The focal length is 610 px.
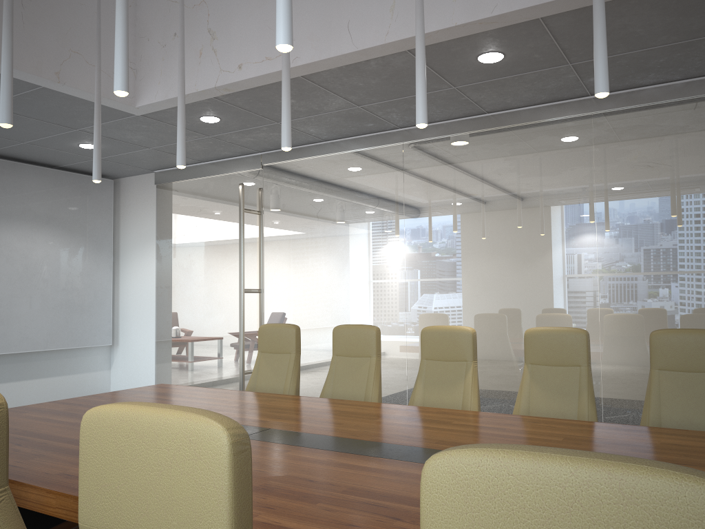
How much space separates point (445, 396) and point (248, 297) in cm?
399

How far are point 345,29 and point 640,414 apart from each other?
4.18 m

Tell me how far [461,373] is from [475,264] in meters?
2.08

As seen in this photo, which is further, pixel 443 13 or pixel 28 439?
pixel 443 13

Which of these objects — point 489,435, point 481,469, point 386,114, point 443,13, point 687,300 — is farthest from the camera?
point 386,114

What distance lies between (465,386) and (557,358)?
68cm

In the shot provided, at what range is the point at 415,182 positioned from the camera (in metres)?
6.72

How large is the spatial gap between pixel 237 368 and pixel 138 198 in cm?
312

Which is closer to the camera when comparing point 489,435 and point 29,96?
point 489,435

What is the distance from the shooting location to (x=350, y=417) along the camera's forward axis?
12.2ft

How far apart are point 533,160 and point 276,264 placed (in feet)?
11.0

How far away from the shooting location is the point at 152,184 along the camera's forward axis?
8.96 m

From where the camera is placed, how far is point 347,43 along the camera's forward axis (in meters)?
4.67

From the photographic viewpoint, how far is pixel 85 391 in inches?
350

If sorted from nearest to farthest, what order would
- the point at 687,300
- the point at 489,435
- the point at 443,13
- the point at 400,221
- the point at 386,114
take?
the point at 489,435
the point at 443,13
the point at 687,300
the point at 386,114
the point at 400,221

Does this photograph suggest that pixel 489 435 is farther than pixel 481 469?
Yes

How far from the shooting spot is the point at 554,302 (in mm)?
5901

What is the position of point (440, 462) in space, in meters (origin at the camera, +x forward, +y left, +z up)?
(0.89, -0.13, -0.29)

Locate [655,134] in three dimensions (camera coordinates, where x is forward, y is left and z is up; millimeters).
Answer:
(5508, -2730, 1171)

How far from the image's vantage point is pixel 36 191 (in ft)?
26.7

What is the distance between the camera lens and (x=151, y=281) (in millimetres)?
8893

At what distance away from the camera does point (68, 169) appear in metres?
8.70

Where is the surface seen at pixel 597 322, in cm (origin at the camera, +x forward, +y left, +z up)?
(569, -229, -54)
